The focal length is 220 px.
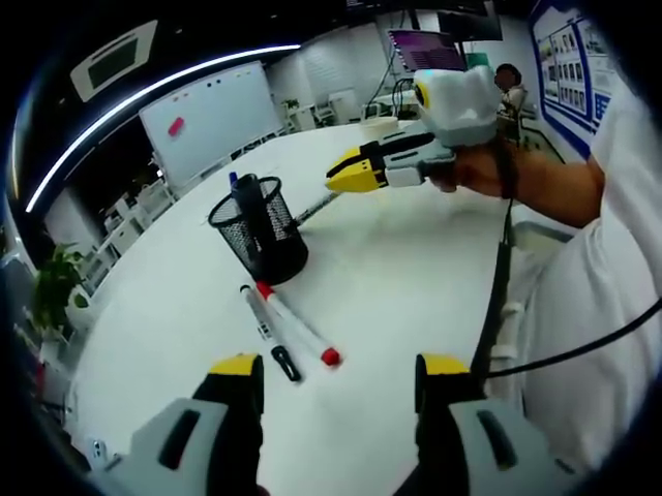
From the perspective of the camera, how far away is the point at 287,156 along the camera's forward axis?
2.252 ft

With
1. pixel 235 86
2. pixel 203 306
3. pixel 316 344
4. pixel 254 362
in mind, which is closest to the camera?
pixel 254 362

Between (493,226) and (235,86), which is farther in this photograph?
(235,86)

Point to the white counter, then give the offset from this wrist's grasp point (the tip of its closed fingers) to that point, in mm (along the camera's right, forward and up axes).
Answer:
[414,269], offset (77, 85, 33)

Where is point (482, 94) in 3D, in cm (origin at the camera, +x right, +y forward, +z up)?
(11.5, 11.2, 12.7)

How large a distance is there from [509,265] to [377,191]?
0.235m

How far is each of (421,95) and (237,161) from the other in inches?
42.57

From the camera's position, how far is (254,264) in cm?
22.4

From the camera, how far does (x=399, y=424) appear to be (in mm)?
112

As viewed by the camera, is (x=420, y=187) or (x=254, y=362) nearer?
(x=254, y=362)

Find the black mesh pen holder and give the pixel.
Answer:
(264, 229)

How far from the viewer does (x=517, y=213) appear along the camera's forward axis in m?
0.326

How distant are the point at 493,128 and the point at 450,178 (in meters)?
0.074

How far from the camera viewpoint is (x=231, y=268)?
299 mm

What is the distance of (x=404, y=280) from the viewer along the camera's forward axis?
0.666 ft

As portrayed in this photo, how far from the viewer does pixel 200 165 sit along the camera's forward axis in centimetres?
103.5

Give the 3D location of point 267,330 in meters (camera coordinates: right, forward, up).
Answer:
(-0.068, 0.188, -0.074)

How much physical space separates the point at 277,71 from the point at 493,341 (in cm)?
633.5

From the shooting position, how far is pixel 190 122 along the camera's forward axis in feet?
2.908
